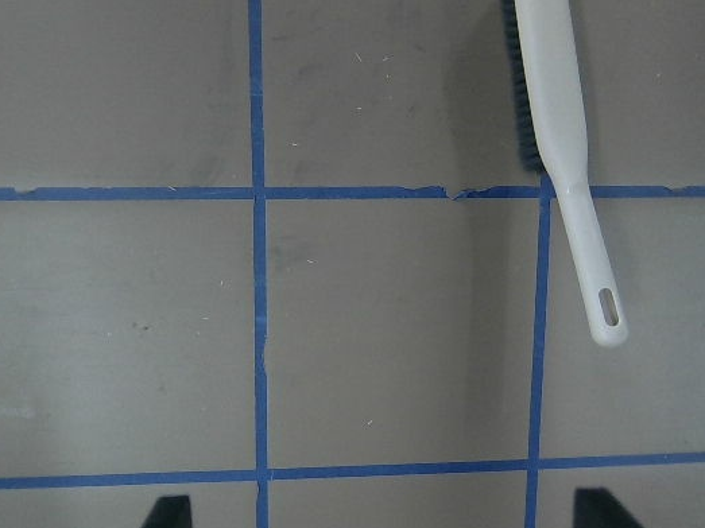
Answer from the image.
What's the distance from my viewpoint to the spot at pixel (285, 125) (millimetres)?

About 497 millimetres.

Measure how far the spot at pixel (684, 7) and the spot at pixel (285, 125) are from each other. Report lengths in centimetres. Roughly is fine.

Just about 34 centimetres.

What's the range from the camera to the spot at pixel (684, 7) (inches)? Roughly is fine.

Somewhere near 21 inches.

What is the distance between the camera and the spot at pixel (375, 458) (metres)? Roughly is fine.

The camera is 0.54 metres from the spot at pixel (375, 458).

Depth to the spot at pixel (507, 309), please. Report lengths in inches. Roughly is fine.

I'd estimate 21 inches.

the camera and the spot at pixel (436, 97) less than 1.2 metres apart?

yes

